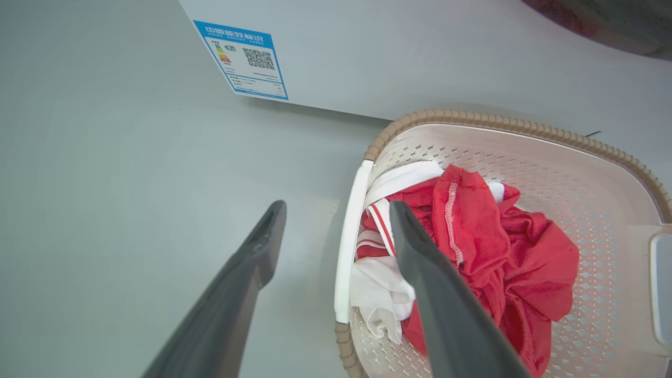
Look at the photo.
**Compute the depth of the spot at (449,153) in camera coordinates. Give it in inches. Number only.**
10.3

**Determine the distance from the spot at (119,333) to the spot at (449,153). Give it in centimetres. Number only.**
44.1

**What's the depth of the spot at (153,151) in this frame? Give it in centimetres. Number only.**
35.3

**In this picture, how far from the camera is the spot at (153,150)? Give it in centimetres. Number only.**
35.4

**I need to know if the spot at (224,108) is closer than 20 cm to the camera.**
Nope.

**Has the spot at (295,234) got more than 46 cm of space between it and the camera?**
Nope.

